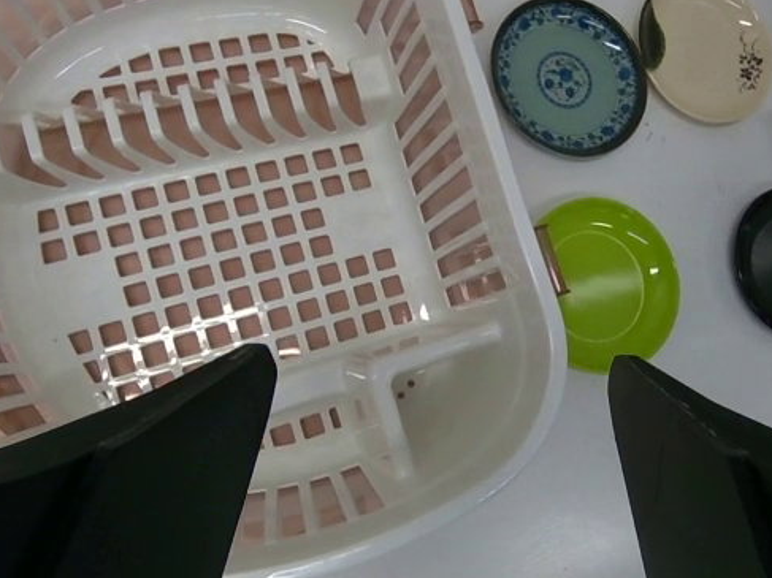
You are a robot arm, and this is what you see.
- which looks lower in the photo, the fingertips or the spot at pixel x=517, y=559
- In the photo, the spot at pixel x=517, y=559 appears lower than the fingertips.
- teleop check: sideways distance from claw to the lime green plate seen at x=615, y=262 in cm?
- Looks like 13.7 cm right.
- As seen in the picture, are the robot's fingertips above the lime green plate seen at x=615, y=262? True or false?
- False.
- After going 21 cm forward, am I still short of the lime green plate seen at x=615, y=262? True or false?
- true
